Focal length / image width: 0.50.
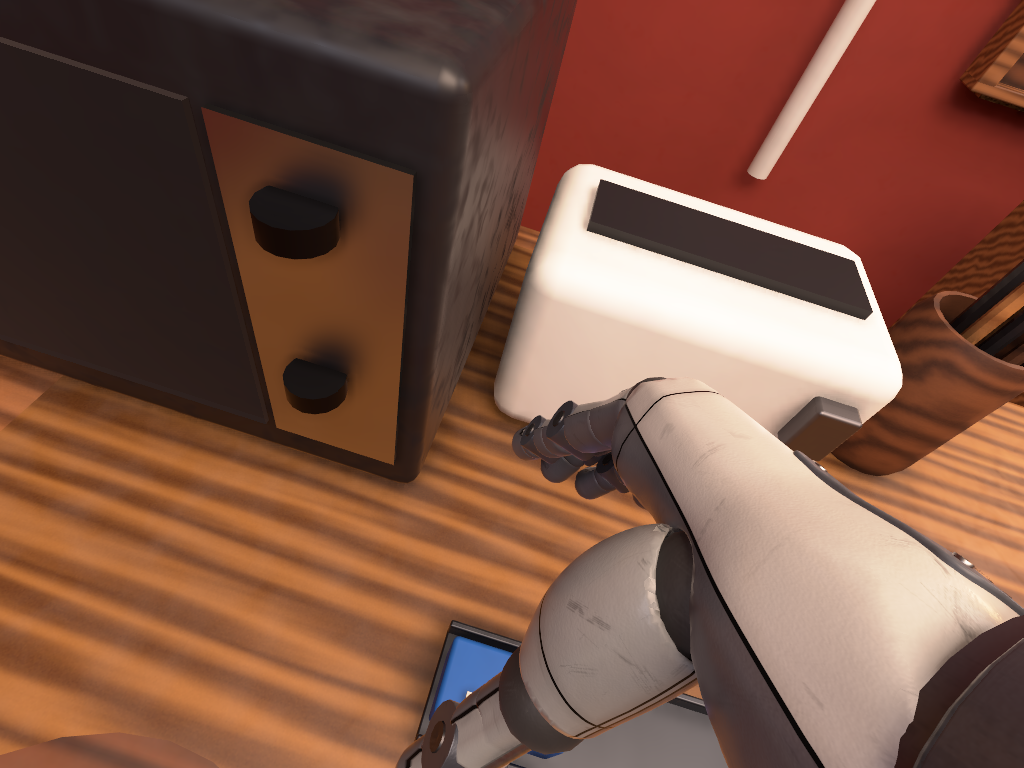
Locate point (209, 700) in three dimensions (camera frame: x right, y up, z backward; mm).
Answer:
(-217, -227, -376)

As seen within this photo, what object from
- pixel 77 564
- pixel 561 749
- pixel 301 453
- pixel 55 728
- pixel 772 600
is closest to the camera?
pixel 772 600

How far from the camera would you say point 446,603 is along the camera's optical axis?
452 millimetres

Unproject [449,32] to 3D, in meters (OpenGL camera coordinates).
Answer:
(-0.030, 0.170, -0.253)

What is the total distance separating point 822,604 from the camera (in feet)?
0.222

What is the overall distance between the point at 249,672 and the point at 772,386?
477 millimetres

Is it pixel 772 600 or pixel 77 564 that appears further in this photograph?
pixel 77 564

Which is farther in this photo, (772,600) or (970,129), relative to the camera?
(970,129)

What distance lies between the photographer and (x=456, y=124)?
246 millimetres

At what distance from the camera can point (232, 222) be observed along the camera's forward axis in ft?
1.008

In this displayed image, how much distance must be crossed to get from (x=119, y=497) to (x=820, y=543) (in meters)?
0.542

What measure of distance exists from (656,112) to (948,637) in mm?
2025

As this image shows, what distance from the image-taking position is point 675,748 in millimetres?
411

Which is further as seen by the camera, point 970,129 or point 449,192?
point 970,129

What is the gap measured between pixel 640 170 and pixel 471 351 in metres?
1.590

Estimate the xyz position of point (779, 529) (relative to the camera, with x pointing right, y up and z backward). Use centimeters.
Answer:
(4.0, -2.2, -7.8)

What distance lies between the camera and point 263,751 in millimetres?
364

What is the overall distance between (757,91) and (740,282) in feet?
5.232

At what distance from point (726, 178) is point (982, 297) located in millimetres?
1534

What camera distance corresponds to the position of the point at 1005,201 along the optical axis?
174.3 centimetres

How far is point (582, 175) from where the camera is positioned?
20.91 inches

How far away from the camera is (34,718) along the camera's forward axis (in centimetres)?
35.1

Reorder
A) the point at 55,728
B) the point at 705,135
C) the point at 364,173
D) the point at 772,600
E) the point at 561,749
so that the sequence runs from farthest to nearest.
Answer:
1. the point at 705,135
2. the point at 55,728
3. the point at 364,173
4. the point at 561,749
5. the point at 772,600
